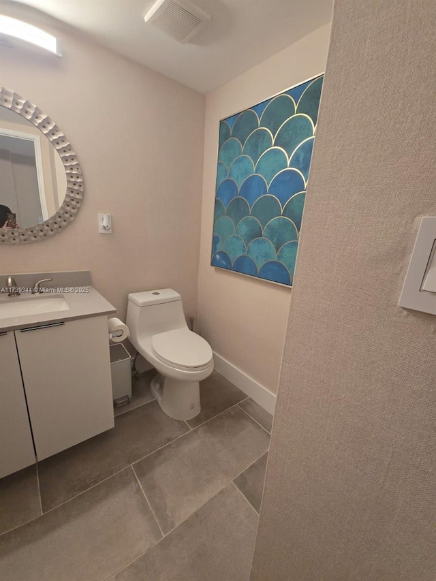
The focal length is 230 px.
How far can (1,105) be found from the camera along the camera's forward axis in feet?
3.83

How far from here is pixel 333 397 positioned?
482mm

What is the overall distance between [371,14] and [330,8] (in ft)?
3.85

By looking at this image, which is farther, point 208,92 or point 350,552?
point 208,92

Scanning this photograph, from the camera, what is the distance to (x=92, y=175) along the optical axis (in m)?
1.47

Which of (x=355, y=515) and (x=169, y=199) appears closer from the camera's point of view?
(x=355, y=515)

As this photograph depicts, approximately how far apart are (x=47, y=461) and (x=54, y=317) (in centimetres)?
85

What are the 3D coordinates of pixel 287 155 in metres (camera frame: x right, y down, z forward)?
(0.40, -0.77, 1.33)

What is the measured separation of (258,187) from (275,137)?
0.93ft

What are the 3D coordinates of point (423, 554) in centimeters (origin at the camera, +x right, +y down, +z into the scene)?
(35, 45, 40)

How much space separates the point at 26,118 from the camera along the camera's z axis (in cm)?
123

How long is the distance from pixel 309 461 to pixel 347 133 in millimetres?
686

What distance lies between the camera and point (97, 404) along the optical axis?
1.26 m

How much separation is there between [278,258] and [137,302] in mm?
1026

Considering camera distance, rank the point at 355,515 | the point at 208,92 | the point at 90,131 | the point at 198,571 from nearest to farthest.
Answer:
1. the point at 355,515
2. the point at 198,571
3. the point at 90,131
4. the point at 208,92

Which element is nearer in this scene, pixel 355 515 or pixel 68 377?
pixel 355 515

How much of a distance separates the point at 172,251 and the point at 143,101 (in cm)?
102

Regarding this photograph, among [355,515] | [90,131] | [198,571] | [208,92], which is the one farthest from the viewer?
[208,92]

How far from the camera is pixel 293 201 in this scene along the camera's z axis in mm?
1346

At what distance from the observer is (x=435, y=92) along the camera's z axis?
0.31 metres

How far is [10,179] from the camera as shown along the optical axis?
1252 mm

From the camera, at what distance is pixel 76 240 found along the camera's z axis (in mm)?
1502

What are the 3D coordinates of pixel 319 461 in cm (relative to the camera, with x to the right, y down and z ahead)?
(23, 39, 53)
